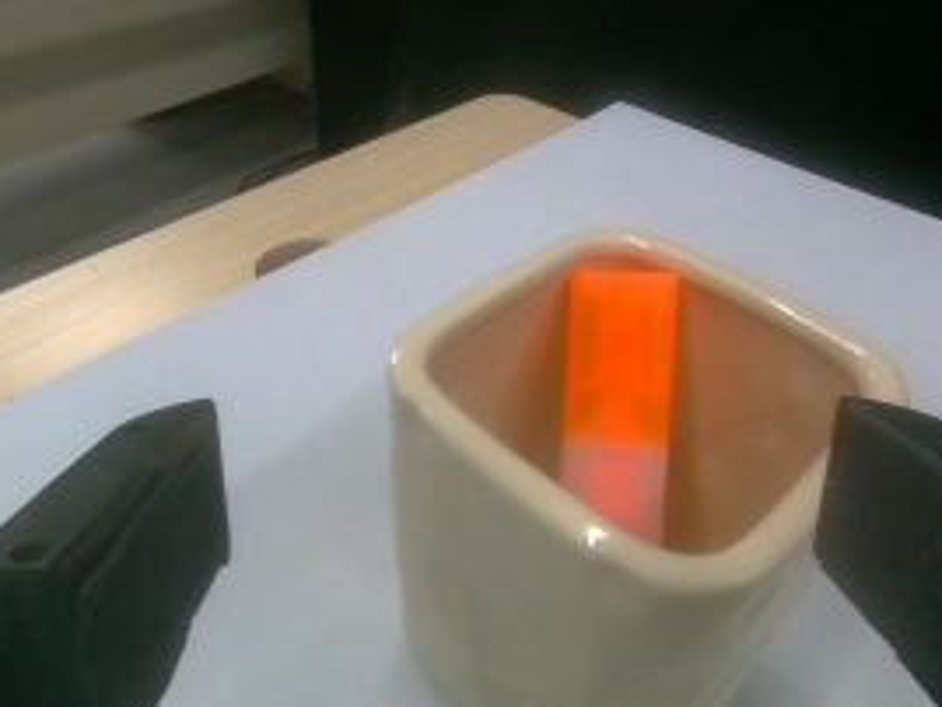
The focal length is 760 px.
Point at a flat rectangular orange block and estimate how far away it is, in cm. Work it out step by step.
Position in the image: (618, 393)
Opposite edges: (562, 396), (670, 405)
Apparent size = √((670 − 562)² + (405 − 396)²) = 108 px
Physical size ≈ 2.5 cm
Distance from the camera = focal length × physical size ÷ apparent size = 760 × 2.5 ÷ 108 = 17.6 cm
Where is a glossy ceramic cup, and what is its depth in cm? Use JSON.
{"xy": [618, 551], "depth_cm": 11.6}
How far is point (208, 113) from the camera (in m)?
2.021
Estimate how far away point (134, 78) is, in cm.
145.5
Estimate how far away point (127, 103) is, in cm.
146.3
